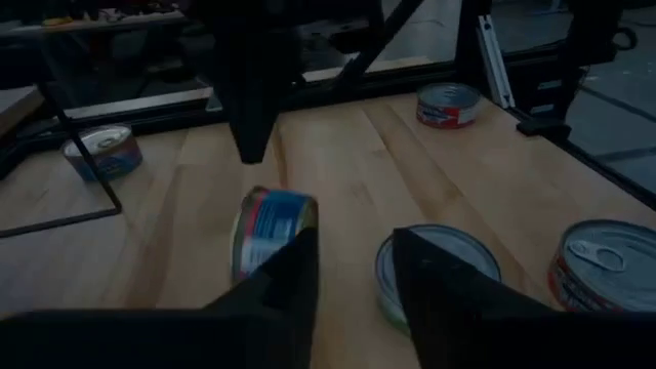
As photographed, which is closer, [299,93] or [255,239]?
[255,239]

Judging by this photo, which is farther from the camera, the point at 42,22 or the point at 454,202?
the point at 42,22

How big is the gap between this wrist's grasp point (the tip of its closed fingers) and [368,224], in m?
0.217

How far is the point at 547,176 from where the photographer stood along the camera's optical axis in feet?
1.179

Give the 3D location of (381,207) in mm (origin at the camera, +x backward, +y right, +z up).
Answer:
(-344, 53, -21)

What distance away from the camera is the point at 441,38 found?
10.161 feet

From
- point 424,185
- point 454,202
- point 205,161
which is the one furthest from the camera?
point 205,161

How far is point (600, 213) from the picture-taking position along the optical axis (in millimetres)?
308

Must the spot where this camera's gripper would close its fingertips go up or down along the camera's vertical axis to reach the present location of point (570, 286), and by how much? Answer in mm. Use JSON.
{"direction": "down", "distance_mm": 50}

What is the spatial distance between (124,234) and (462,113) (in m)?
0.434

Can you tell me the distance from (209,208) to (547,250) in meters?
0.332

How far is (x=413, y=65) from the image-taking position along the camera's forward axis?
2.140 feet

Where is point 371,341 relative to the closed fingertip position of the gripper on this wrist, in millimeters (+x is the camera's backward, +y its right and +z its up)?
(-122, 19, -89)

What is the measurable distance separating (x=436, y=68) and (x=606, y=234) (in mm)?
434

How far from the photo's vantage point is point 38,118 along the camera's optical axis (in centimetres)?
56.5

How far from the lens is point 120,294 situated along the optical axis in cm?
28.3

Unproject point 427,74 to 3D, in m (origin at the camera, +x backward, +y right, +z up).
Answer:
(-0.585, 0.173, 0.200)

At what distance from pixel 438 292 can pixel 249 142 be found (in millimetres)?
176

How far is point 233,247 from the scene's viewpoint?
22.4 centimetres

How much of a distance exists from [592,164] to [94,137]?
0.613m

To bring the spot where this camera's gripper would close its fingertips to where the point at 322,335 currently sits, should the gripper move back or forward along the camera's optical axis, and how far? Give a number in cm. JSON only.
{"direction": "forward", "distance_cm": 12.9}

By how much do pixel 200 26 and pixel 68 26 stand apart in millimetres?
2821

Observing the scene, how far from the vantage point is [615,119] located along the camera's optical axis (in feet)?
6.852

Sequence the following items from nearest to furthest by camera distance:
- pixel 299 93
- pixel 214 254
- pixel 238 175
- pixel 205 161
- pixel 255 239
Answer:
pixel 255 239 < pixel 214 254 < pixel 238 175 < pixel 205 161 < pixel 299 93

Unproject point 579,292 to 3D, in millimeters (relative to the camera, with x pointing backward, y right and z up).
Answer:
(-221, 168, -71)

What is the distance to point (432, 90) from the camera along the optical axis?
487 millimetres

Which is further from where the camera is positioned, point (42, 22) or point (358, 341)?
point (42, 22)
